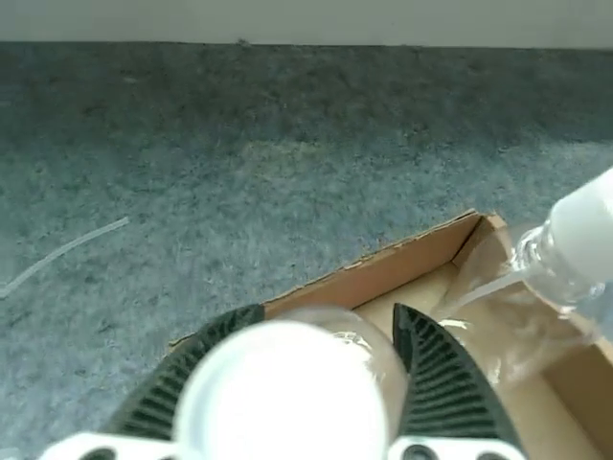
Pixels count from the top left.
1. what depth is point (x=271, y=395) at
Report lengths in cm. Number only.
7.5
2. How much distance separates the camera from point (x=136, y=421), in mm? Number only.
75
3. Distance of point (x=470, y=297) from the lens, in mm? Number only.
148
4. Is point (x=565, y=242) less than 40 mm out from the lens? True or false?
False.
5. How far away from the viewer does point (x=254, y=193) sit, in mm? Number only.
247
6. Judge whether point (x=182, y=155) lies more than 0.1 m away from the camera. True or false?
True.
